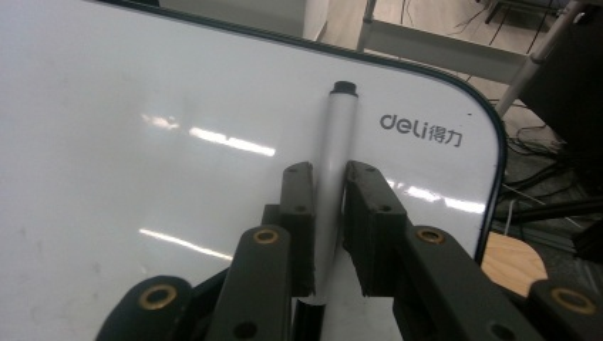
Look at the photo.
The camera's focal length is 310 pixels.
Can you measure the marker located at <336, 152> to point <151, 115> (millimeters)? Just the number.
76
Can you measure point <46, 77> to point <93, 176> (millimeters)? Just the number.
46
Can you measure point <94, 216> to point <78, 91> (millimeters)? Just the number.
51
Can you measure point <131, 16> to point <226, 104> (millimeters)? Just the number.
54
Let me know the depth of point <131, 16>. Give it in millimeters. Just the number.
123
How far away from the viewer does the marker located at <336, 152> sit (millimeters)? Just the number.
92
